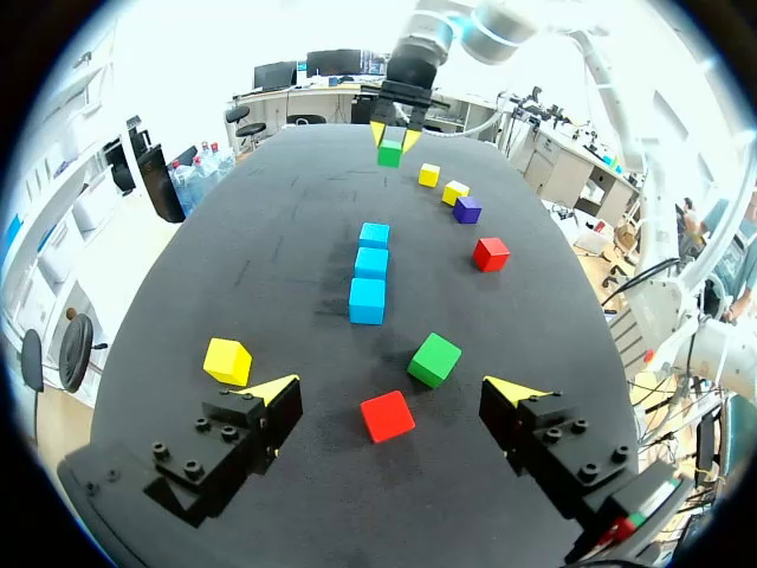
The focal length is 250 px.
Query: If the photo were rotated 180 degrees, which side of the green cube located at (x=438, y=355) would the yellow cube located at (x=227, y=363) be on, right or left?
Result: Right.
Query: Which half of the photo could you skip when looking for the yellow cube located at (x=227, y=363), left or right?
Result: Right.
